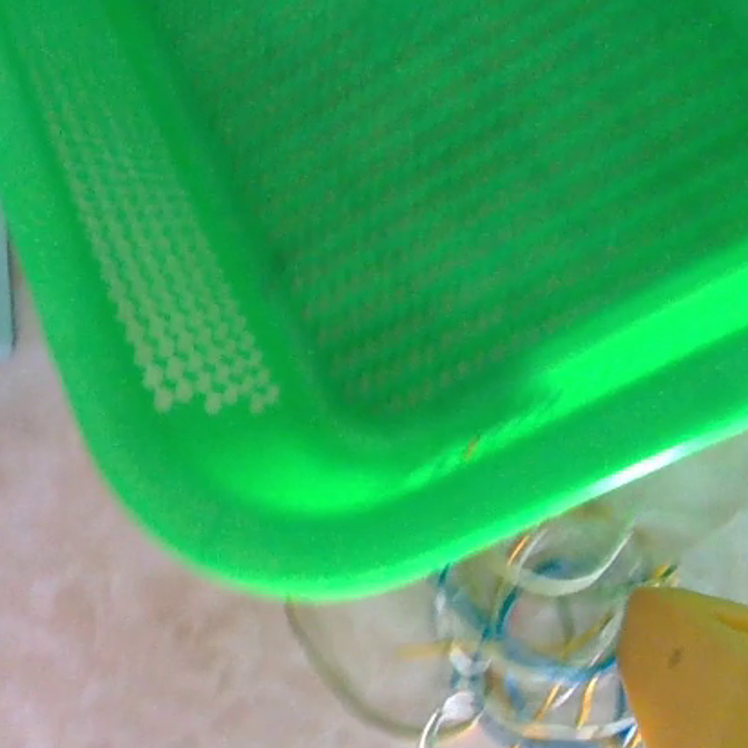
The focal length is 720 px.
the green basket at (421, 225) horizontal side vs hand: right
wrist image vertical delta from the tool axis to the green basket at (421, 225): 0.1 inches up
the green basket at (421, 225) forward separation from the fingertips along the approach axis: 7.3 inches
